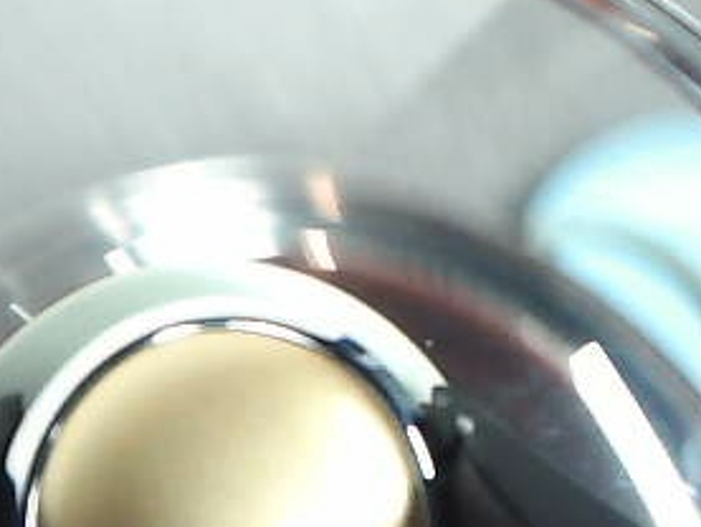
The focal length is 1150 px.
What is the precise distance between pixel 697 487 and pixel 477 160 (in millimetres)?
292

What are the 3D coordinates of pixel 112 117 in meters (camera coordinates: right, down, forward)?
(-0.099, -0.061, 0.471)

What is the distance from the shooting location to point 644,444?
0.187 metres

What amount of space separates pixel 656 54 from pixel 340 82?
30.3 centimetres

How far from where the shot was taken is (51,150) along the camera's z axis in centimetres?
46.1

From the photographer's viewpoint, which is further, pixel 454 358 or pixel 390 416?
pixel 454 358

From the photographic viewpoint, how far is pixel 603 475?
181mm

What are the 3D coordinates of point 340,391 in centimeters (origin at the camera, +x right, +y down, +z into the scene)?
(-0.1, 1.2, 11.0)

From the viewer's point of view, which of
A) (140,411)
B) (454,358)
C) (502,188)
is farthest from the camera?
(502,188)

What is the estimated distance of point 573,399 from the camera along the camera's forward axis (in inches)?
7.47

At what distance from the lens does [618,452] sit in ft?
0.605

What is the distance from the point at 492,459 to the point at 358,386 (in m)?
0.014

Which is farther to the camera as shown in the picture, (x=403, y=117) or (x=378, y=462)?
(x=403, y=117)

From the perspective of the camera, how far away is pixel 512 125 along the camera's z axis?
1.546 ft

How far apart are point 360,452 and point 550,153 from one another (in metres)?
0.365

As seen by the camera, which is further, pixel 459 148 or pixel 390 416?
pixel 459 148

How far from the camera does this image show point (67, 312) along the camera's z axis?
0.121m

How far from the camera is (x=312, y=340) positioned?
0.113 metres

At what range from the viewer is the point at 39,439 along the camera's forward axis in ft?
0.358

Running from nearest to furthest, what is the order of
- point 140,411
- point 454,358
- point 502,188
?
point 140,411 < point 454,358 < point 502,188

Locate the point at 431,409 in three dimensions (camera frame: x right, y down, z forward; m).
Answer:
(0.009, 0.016, 0.127)
